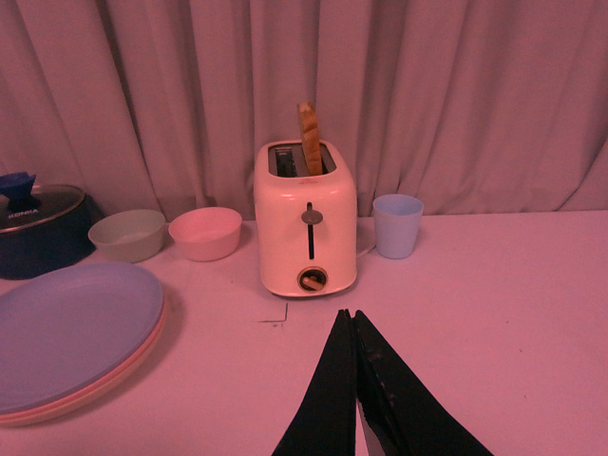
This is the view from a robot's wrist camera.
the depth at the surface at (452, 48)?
53.7 cm

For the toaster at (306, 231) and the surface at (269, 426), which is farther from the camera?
the toaster at (306, 231)

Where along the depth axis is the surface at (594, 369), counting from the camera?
40.6 cm

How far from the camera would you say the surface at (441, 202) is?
70.4 cm

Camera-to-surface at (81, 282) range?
52.9 cm

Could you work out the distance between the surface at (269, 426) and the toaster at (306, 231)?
21.3 cm

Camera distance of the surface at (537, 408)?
36.7 cm

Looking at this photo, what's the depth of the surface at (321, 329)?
46.5 cm

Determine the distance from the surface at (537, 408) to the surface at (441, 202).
40.9 cm

